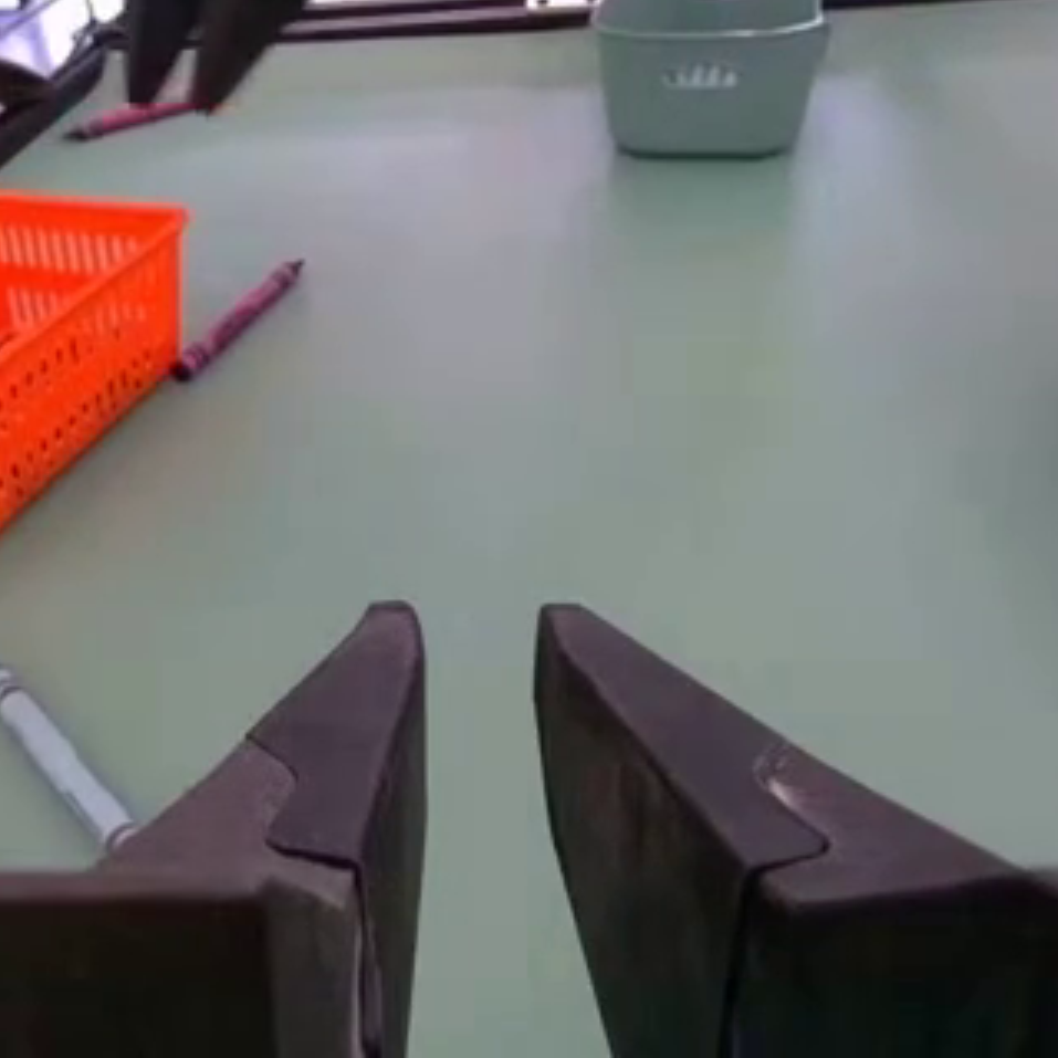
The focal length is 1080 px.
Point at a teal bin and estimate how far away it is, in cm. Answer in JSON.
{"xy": [734, 44], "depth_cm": 49.9}
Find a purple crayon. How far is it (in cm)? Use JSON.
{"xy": [253, 306], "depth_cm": 45.4}
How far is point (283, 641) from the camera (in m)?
0.301
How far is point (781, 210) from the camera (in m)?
0.484
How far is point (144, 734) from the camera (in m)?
0.279
